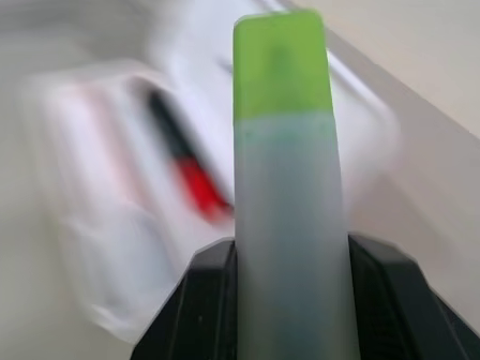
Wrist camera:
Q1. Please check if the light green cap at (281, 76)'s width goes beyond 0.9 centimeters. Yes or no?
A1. Yes.

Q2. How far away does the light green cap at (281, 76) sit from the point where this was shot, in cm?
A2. 10.0 centimeters.

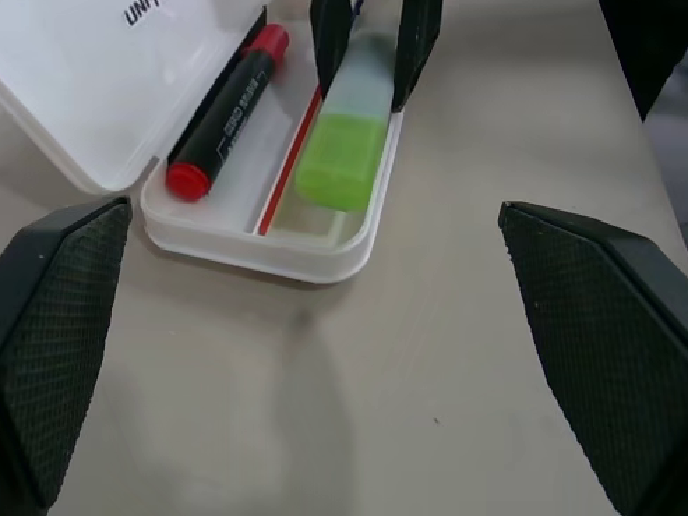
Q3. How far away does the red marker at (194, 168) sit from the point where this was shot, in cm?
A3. 19.4 centimeters.

